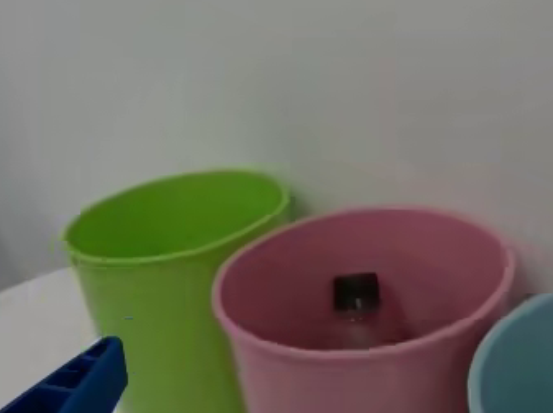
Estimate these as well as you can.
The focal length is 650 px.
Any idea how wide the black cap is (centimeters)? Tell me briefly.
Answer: 3.1 centimeters or so.
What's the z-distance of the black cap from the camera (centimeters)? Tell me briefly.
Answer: Maybe 43.4 centimeters.
